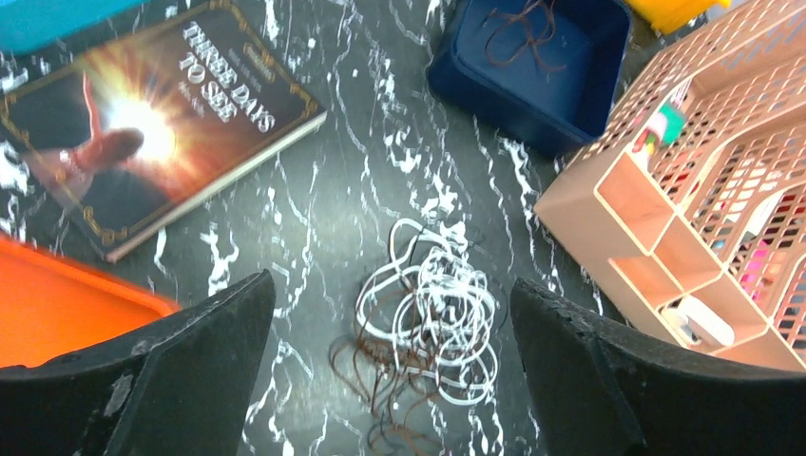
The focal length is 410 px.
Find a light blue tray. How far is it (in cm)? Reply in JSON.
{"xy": [37, 21], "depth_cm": 29.7}
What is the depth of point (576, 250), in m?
0.444
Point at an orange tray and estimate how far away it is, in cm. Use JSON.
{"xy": [71, 308], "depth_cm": 29.7}
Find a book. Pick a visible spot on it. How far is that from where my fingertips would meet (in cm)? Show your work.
Where the fingertips would meet: pixel (389, 281), depth ≈ 14.9 cm
Book: pixel (143, 125), depth ≈ 32.2 cm
Ahead = object depth - fingertip depth = 32.2 - 14.9 = 17.3 cm
Right of the fingertips ≈ -19.7 cm
Down from the fingertips ≈ -10.2 cm
Total distance = √(ahead² + right² + down²) = √(17.3² + (-19.7)² + (-10.2)²) = 28.1 cm
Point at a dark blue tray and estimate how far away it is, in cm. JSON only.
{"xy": [527, 111], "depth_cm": 40.4}
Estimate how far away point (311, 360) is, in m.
0.350
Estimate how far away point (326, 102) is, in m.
0.388
